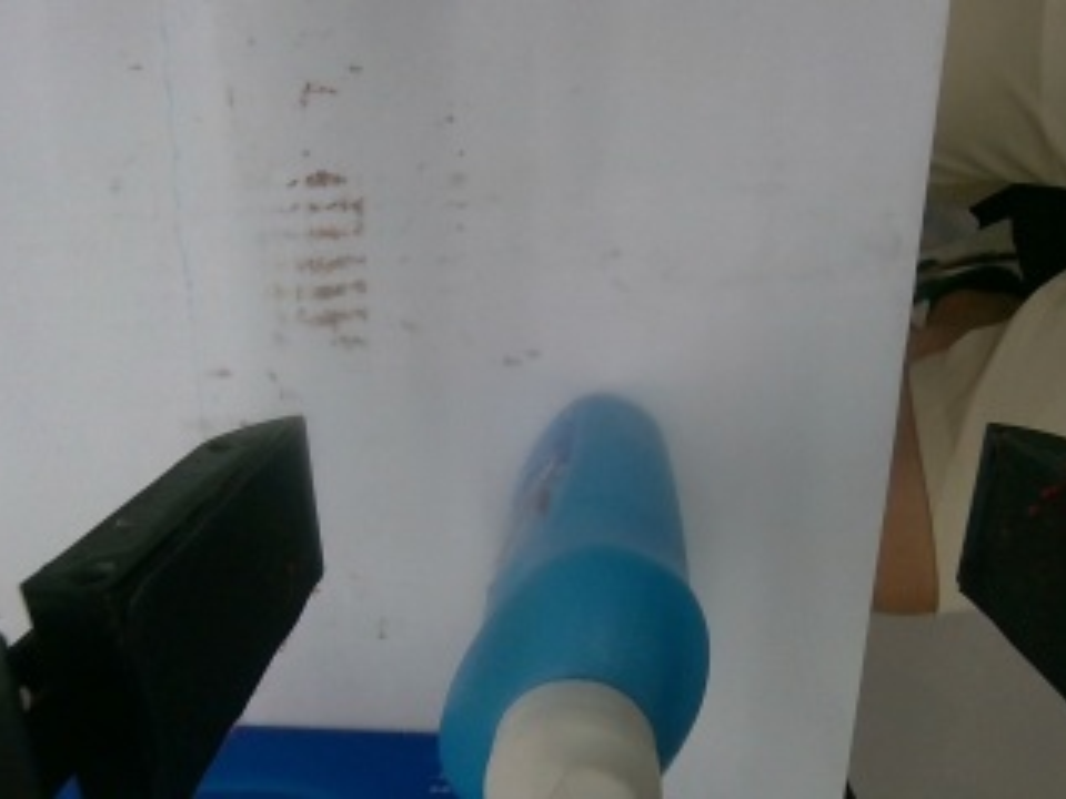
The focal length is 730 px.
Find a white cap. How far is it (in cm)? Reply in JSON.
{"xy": [574, 740], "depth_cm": 11.8}
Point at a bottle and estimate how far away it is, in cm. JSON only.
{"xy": [574, 697], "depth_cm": 12.6}
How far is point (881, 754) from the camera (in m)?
0.990
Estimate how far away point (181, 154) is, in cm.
28.1
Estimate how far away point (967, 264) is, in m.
0.613
